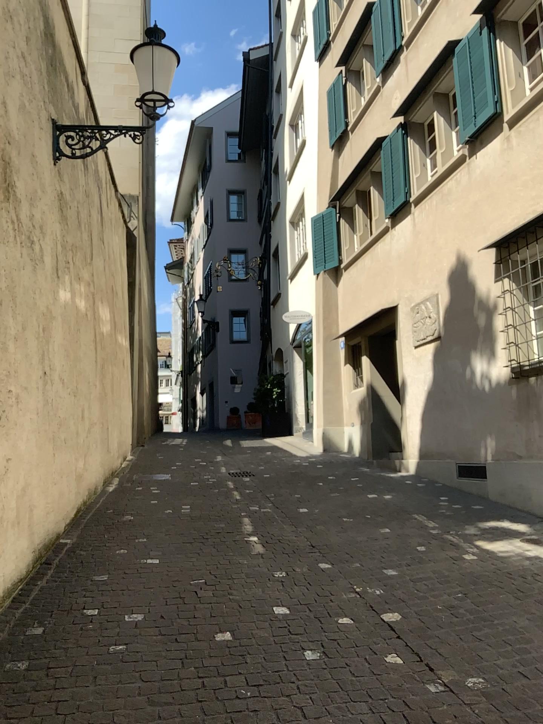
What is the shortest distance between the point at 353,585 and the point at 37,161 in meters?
3.93

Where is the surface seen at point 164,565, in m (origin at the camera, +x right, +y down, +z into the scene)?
(-0.80, 1.52, 4.47)

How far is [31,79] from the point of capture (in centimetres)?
477

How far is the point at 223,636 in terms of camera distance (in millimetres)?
3324

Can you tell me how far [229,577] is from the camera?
14.0 feet

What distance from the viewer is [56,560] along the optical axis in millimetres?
4477

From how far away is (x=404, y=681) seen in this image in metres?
2.89

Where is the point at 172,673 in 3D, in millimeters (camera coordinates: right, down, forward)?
(-482, 1508, 2918)

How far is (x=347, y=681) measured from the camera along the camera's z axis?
288 cm

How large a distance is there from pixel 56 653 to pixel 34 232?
2916 millimetres

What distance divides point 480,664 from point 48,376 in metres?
3.54

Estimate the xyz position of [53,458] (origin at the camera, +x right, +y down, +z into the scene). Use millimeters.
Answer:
(-1697, 762, 4699)

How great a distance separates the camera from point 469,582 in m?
4.16

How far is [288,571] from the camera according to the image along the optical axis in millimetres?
4414

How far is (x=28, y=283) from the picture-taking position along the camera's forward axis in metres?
4.39
